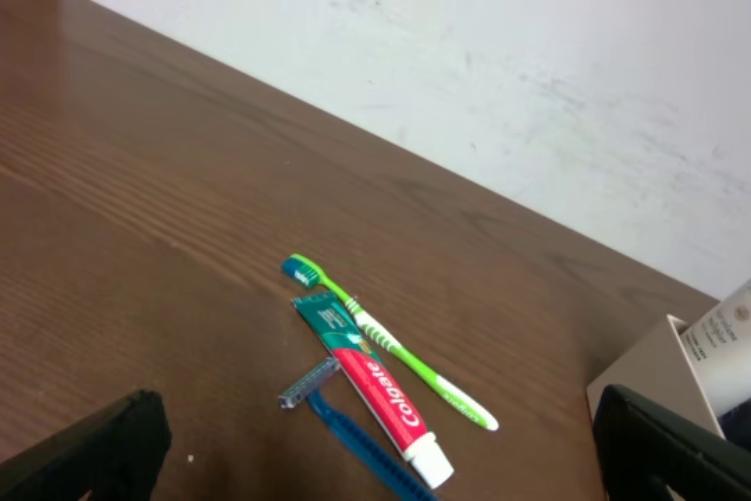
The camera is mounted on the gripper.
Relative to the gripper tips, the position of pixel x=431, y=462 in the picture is lower.
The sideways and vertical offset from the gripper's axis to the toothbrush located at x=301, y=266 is 5.1 cm left and 8.4 cm down.
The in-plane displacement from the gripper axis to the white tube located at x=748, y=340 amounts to 21.7 cm right and 8.5 cm down.
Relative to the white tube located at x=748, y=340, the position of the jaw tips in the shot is lower.
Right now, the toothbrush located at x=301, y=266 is 24.4 cm from the gripper tips.
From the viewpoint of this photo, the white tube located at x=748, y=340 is 25.5 cm away.
